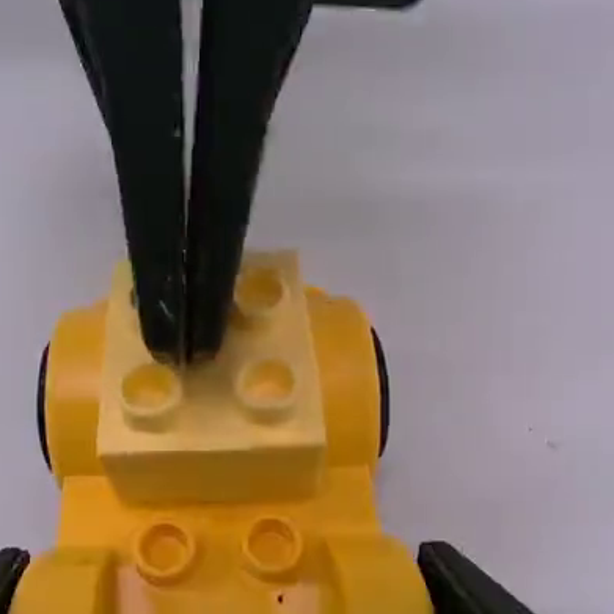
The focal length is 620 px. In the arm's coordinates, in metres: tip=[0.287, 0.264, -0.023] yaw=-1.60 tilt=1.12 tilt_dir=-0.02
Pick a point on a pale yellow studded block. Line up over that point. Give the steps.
Pale yellow studded block: at (212, 453)
Going straight down, the gripper lands at: (230, 583)
Error right in the image ≈ -0.002 m
Error up in the image ≈ 0.012 m
Image right, in the arm's axes = (cos(yaw), sin(yaw)) = (cos(-1.60), sin(-1.60)) = (-0.029, -1.000)
Image up, in the arm's axes = (-sin(yaw), cos(yaw)) = (1.000, -0.029)
Move = error right · image right + error up · image up = -0.002 · (-0.029, -1.000) + 0.012 · (1.000, -0.029) = (0.012, 0.002) m
Target = tip + move = (0.287, 0.264) + (0.012, 0.002) = (0.299, 0.266) m
Distance to move = √(0.012² + 0.002²) = 0.012 m
Already lined up (within 0.02 m)? 0.012 < 0.02, so yes
